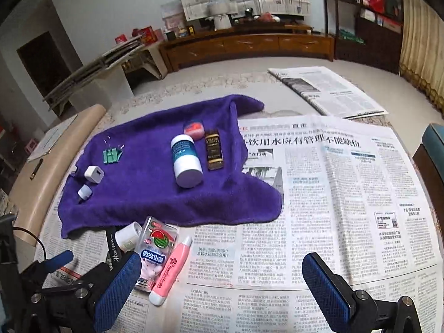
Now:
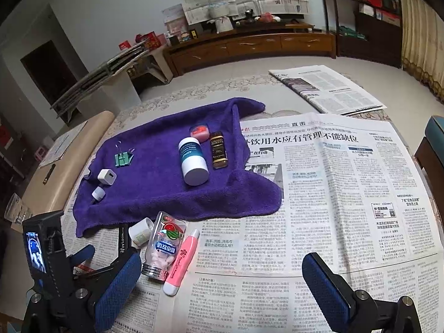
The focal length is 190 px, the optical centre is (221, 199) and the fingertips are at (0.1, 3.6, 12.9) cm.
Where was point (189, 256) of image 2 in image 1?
[179, 265]
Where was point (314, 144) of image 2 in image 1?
[316, 147]
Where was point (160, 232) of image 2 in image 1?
[147, 239]
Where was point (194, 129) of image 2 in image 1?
[188, 126]
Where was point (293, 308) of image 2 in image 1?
[293, 323]
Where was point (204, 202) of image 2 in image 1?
[197, 206]
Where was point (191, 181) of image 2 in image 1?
[184, 183]
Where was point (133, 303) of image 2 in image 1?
[121, 314]
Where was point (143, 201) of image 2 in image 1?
[131, 203]
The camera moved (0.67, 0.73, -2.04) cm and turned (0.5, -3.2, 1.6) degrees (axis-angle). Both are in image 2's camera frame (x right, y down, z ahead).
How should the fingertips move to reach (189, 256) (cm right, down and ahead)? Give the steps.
Match in image 1: (179, 265)
Lens distortion: too large to triangulate
Depth: about 21.2 cm
Right of the camera: about -3.8 cm
Down from the camera: about 6.6 cm
Offset = (right, down, depth) - fingertips = (-3.8, 6.6, 21.2) - (0.1, 3.6, 12.9) = (-3.9, 3.0, 8.3) cm
Between the fingers? no
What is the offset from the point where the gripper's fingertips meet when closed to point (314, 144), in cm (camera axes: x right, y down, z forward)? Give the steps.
Match in image 1: (316, 147)
Lens distortion: noticeable, but triangulation still works here
Corrected for the turn = (316, 147) rotated by (-0.5, 3.2, -1.6) degrees = (328, 144)
Disparity in x = 328 - 314 = 14 px
Pixels from centre = 328 - 221 = 107 px
Depth = (focal length * move right - pixels from centre * move ahead) / disparity = (190 * 0.67 - 107 * (-2.04)) / 14 = (127.3 - (-218.28)) / 14 = 345.58 / 14 = 24.7 cm
Right of the camera: about 13.7 cm
Down from the camera: about -8.0 cm
Offset = (right, down, depth) - fingertips = (13.7, -8.0, 24.7) - (0.1, 3.6, 12.9) = (13.6, -11.6, 11.8) cm
Between the fingers? no
